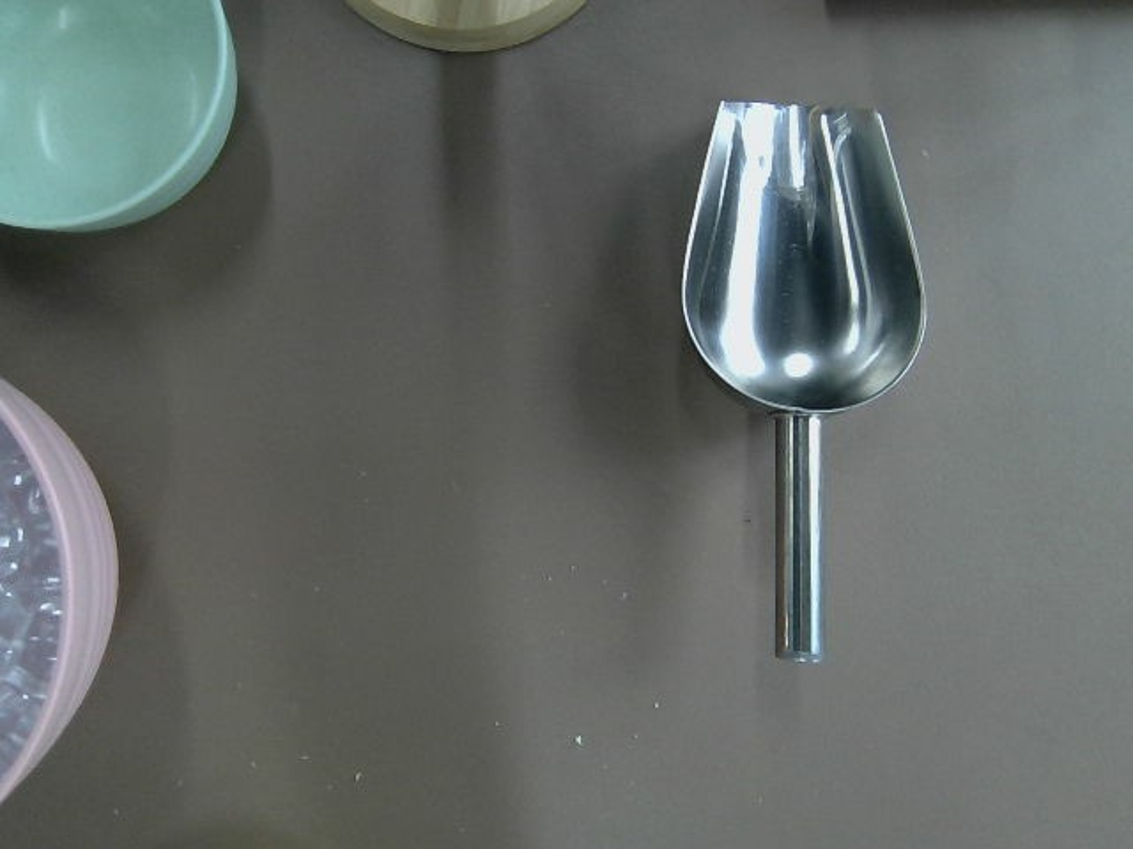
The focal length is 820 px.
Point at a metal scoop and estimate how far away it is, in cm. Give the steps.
Position in the image: (804, 296)
Opposite edges: (803, 107), (803, 660)
Size in the image = 660 - 107 = 553 px
Real size ≈ 23.3 cm
Distance = focal length * real size / size in the image = 820 * 23.3 / 553 = 34.5 cm
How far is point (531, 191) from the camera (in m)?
0.366
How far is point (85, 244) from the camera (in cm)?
36.4
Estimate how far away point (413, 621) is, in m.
0.358
